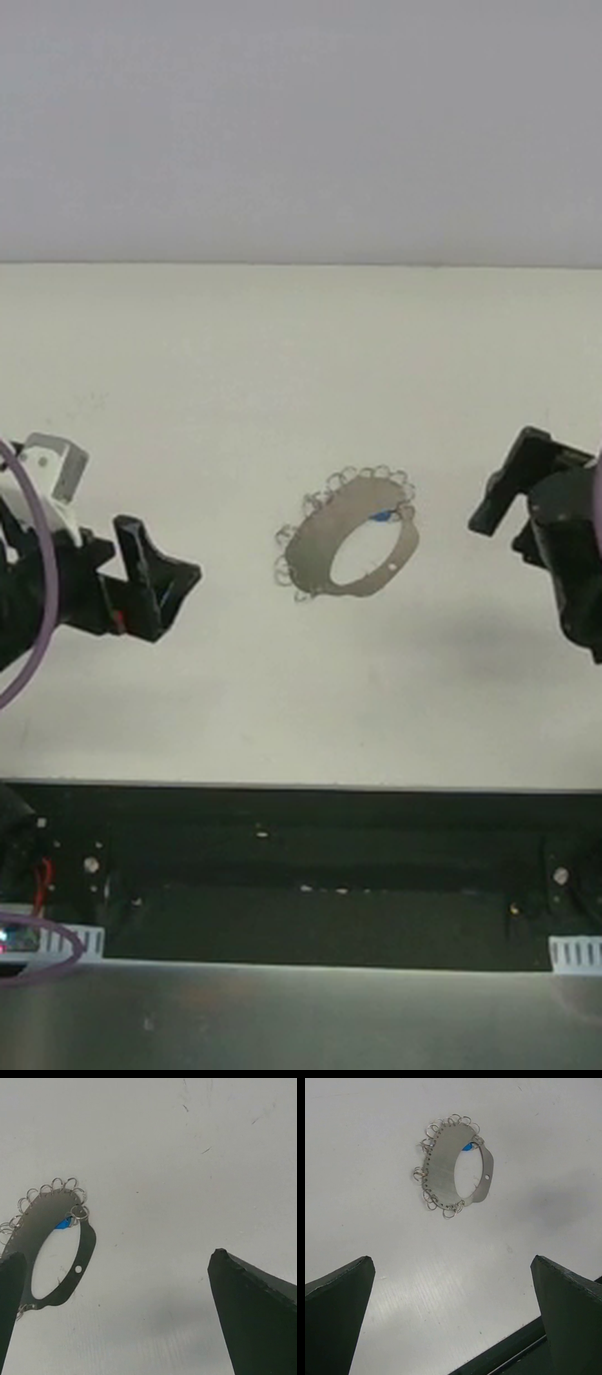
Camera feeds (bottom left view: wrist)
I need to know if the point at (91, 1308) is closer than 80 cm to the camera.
Yes
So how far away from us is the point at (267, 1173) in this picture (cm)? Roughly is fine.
38 cm
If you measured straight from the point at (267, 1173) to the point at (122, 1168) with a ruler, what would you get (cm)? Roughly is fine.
18 cm
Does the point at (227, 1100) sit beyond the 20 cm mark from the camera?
Yes
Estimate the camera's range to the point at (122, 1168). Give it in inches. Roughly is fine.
16 in
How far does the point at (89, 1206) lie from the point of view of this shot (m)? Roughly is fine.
0.41 m
